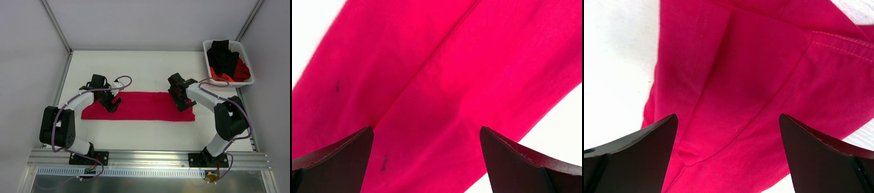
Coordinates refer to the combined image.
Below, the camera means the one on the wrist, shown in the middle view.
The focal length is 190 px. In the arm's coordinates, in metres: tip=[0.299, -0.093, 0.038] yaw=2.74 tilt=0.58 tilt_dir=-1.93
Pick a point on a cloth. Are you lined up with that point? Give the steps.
Cloth: at (431, 101)
Going straight down, the gripper lands at: (422, 120)
Error right in the image ~ 0.008 m
Error up in the image ~ 0.017 m
Image right, in the arm's axes = (cos(yaw), sin(yaw)) = (cos(2.74), sin(2.74)) = (-0.920, 0.391)
Image up, in the arm's axes = (-sin(yaw), cos(yaw)) = (-0.391, -0.920)
Move = error right * image right + error up * image up = 0.008 * (-0.920, 0.391) + 0.017 * (-0.391, -0.920) = (-0.014, -0.013) m
Goal = tip + move = (0.299, -0.093) + (-0.014, -0.013) = (0.285, -0.106) m
Length of the move = sqrt((-0.014)**2 + (-0.013)**2) = 0.019 m
Lined up (within 0.02 m)? 0.019 < 0.02, so yes
